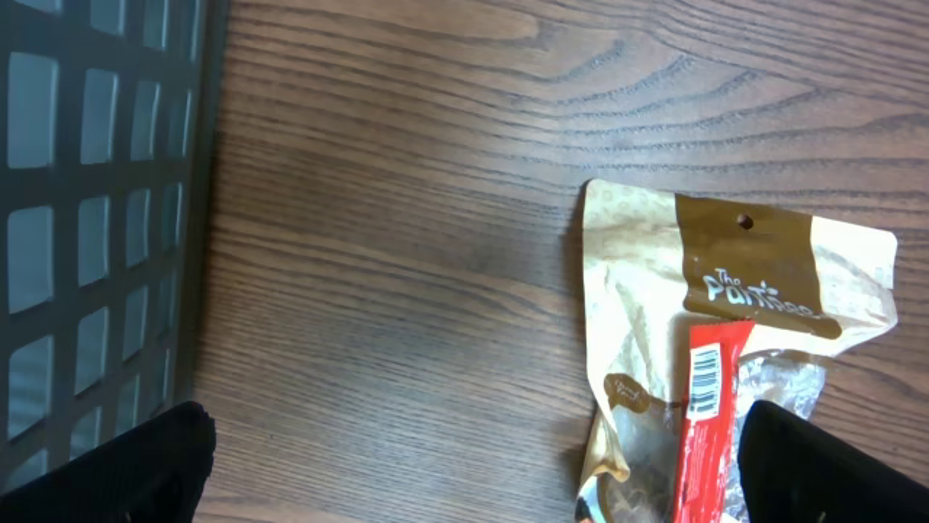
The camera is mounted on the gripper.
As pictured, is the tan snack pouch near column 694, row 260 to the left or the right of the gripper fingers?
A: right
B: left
A

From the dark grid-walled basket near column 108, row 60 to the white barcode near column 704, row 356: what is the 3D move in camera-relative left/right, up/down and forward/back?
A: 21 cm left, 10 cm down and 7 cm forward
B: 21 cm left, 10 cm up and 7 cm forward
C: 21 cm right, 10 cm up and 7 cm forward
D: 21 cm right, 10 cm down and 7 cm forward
D

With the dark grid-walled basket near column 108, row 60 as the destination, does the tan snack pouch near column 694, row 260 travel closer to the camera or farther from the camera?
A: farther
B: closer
B

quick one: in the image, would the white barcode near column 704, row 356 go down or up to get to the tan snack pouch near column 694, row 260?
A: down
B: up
B

